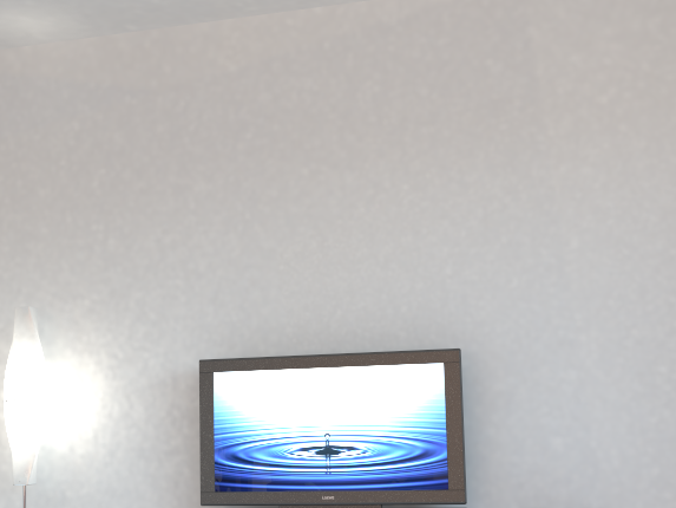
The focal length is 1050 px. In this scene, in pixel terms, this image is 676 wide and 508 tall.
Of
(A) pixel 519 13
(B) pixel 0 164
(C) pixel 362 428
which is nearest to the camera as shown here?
(C) pixel 362 428

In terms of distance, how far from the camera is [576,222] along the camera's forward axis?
532 centimetres

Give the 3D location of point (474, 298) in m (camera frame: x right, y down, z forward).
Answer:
(0.70, 0.23, 5.38)

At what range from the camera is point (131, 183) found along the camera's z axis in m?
5.95

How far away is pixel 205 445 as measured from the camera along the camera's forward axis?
5.34m

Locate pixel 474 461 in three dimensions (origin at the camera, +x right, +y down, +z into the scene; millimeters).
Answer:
(690, 1044, 5240)

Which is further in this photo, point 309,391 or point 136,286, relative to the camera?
point 136,286

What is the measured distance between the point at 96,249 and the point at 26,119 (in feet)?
3.04

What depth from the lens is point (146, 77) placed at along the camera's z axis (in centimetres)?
603

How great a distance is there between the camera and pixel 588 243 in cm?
529

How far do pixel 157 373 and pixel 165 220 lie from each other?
0.86m

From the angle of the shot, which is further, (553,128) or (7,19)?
(7,19)

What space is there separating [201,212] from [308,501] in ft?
5.64

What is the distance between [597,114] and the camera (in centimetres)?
539

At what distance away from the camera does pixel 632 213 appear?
5.27 meters

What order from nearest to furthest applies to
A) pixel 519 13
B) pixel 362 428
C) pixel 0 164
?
pixel 362 428
pixel 519 13
pixel 0 164

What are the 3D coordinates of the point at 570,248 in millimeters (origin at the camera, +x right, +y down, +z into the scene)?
(1168, -24, 5307)

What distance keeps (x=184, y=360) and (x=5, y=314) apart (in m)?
1.16

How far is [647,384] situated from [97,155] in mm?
3264

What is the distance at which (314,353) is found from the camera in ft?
18.2

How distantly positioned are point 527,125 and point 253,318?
1762 millimetres

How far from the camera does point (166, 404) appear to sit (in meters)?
5.68
